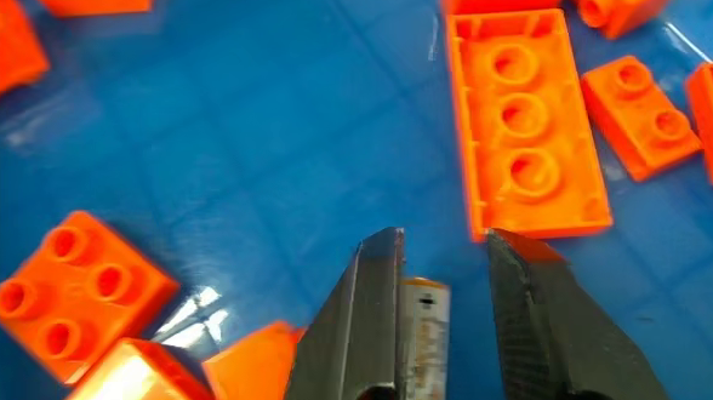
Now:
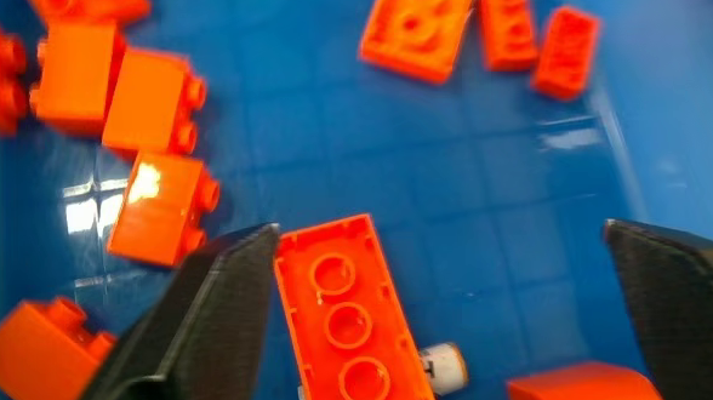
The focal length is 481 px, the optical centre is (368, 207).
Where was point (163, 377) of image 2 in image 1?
on the gripper
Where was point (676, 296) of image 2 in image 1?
on the gripper
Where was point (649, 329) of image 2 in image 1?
on the gripper
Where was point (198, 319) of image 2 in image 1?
on the gripper
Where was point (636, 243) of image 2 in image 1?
on the gripper
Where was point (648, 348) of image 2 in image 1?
on the gripper
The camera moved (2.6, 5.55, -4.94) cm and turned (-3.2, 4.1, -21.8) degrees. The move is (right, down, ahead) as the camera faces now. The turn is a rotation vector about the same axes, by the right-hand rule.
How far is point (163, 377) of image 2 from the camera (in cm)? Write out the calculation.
Match in image 1: it moves with the camera, so can't triangulate
Estimated depth ≈ 5.8 cm
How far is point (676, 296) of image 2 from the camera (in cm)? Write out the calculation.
Match in image 1: it moves with the camera, so can't triangulate
Estimated depth ≈ 7.8 cm
